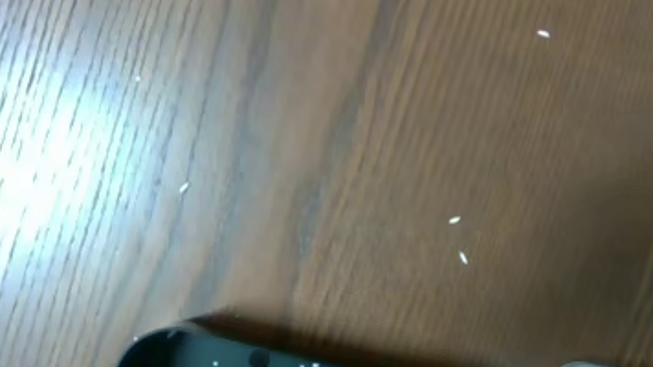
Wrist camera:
1. Looking at this photo, what's the depth of pixel (x=318, y=296)?
32 centimeters
2. What's the depth to pixel (x=318, y=232)?
32 centimeters
3. Give me the depth of pixel (x=431, y=50).
32 centimeters
4. Let me know the depth of pixel (x=573, y=54).
33 centimeters
